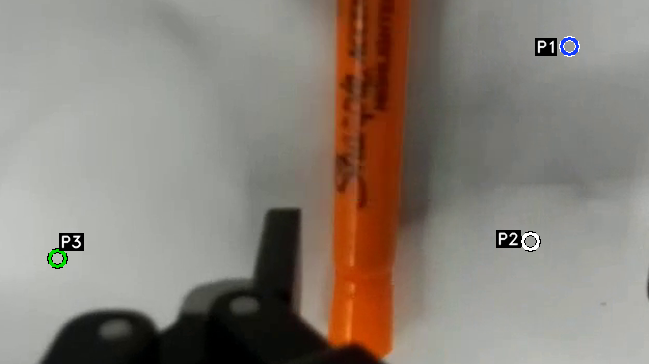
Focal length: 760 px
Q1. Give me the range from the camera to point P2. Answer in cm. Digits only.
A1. 21.1

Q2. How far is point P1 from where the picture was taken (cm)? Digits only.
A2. 19.3

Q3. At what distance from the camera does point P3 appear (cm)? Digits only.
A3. 22.4

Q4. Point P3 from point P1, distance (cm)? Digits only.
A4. 15.5

